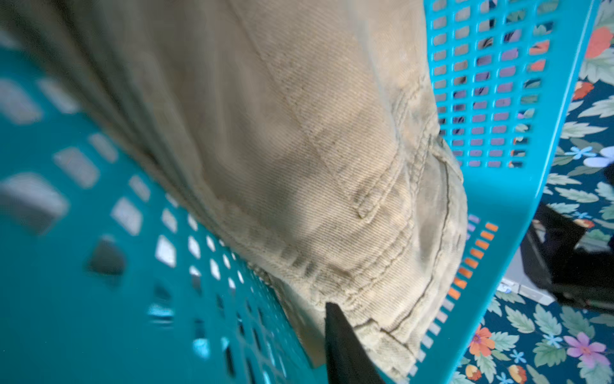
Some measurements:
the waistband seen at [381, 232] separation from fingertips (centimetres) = 6
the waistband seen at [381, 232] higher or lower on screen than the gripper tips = higher
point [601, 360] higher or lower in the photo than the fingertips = lower
